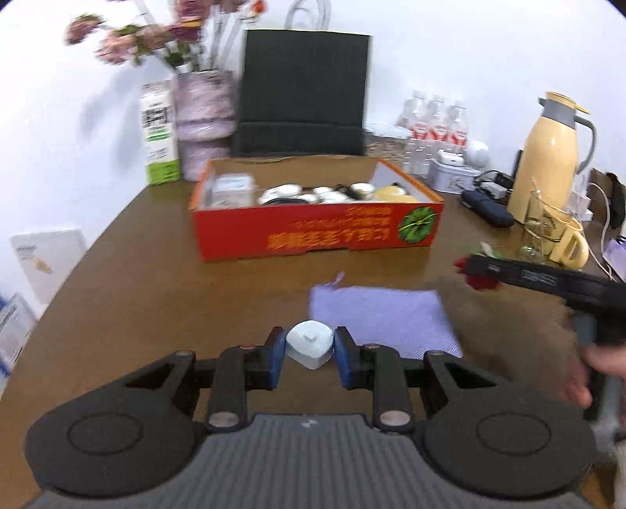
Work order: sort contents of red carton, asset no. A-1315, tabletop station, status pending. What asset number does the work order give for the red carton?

A-1315

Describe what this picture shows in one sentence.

A black gripper holds a small white object over a brown table with a purple cloth, an open red box of items, a black paper bag, a vase of flowers and a yellow jug, while a second gripper device reaches in from the right.

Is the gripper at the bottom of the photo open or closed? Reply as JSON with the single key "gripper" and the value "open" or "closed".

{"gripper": "closed"}

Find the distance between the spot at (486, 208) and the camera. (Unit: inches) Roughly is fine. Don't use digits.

Twenty inches.

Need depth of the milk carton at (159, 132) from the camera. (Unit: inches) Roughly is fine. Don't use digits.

Twenty inches.

